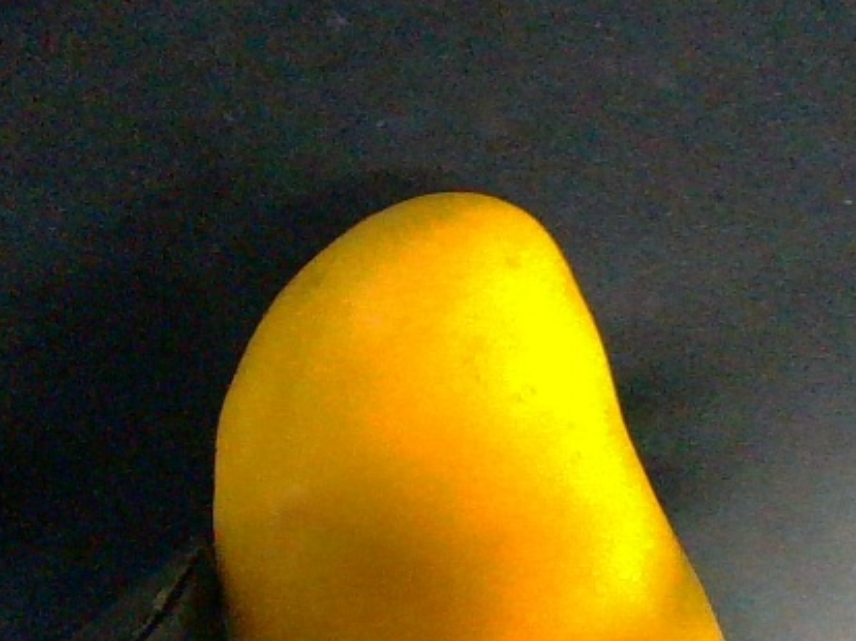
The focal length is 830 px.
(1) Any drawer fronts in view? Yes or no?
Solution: no
